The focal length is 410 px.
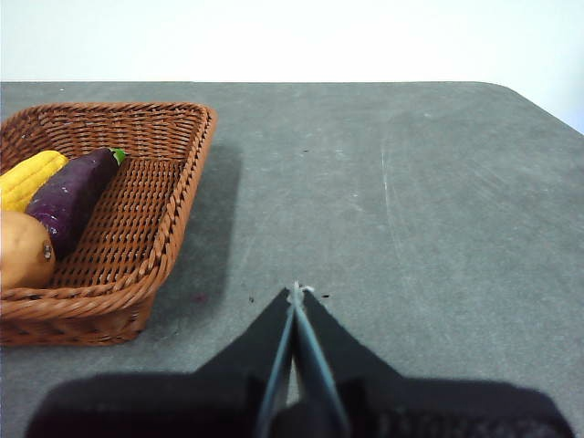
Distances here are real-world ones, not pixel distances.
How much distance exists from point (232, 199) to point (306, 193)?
0.07 m

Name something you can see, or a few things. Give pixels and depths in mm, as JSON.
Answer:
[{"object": "basket", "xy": [172, 201], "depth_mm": 271}, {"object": "orange-brown potato", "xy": [23, 252], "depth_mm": 237}, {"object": "bumpy yellow vegetable", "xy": [27, 178], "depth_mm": 320}, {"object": "purple eggplant", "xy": [72, 197], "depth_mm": 307}]

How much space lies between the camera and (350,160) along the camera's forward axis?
1.541 feet

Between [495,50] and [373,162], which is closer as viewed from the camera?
[373,162]

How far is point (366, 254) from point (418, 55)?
497mm

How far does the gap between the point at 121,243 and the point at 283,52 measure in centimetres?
47.7

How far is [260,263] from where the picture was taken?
31.8 centimetres

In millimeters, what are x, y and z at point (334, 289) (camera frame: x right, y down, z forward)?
(25, 52, 297)

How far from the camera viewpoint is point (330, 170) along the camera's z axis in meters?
0.45

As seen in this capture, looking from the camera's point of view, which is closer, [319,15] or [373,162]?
[373,162]

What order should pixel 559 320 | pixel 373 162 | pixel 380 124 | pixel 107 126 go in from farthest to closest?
pixel 380 124 → pixel 373 162 → pixel 107 126 → pixel 559 320

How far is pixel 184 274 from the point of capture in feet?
1.00

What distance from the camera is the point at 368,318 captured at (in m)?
0.27

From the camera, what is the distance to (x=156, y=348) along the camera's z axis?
0.25 meters

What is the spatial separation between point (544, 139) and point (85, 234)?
53.7cm

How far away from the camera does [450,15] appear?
26.11 inches

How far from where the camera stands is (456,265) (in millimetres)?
321

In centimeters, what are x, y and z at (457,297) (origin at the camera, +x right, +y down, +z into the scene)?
(11.2, 5.6, 29.3)
